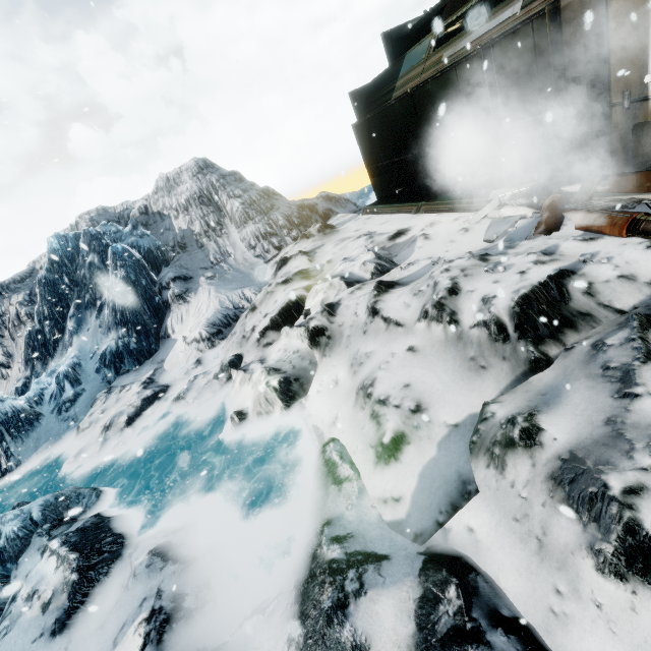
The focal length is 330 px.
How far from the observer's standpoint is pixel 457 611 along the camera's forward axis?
2.39 m

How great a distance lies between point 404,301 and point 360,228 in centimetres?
639

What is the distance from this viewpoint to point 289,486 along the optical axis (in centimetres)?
463

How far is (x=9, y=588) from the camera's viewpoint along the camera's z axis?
15.4 feet

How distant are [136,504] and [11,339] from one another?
14416mm

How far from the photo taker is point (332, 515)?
12.1 feet

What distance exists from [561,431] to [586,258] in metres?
2.45

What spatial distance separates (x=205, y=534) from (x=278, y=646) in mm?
1900

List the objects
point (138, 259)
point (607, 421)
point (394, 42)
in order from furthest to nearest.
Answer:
point (138, 259)
point (394, 42)
point (607, 421)

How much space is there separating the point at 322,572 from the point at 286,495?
61.6 inches

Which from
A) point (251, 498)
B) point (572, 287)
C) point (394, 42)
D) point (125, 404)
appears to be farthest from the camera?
point (394, 42)

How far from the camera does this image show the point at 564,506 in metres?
2.47

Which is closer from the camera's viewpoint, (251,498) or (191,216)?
(251,498)

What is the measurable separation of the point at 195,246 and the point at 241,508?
12.0m

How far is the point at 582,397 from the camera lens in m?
2.88

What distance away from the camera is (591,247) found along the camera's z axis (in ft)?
13.8

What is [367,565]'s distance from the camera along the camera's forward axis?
296cm

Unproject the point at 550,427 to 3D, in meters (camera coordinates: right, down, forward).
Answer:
(1.93, 0.87, 2.79)

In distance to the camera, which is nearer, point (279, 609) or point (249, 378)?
point (279, 609)

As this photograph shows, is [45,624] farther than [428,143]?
No

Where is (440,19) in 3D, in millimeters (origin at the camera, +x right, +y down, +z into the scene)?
(3259, -8628, 9188)

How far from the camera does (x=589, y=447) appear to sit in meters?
2.45

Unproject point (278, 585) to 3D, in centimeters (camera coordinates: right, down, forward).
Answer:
(-50, 276, 345)
